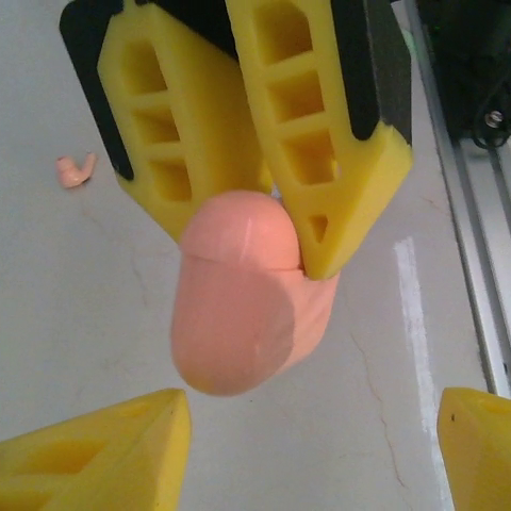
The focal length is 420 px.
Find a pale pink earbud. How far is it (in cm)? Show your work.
Location: (76, 170)
Endpoints: (58, 174), (92, 169)
Span in pixels = √((92 − 58)² + (174 − 169)²) = 34 px
True span ≈ 2.2 cm
Distance = focal length × true span ÷ span in pixels = 420 × 2.2 ÷ 34 = 27.2 cm
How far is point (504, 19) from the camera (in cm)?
31.8
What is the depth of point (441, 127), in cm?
34.3
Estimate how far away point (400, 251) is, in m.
0.298
